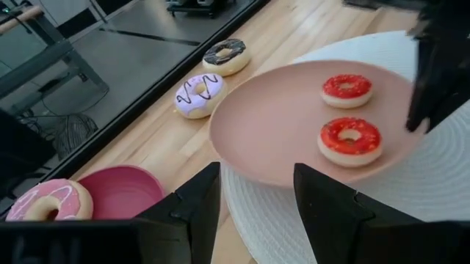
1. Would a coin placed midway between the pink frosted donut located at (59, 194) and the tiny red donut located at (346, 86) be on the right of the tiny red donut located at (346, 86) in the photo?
No.
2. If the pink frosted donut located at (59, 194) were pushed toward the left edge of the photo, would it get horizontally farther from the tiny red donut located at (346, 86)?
Yes.
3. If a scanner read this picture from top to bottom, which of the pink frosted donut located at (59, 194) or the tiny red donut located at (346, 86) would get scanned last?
The pink frosted donut.
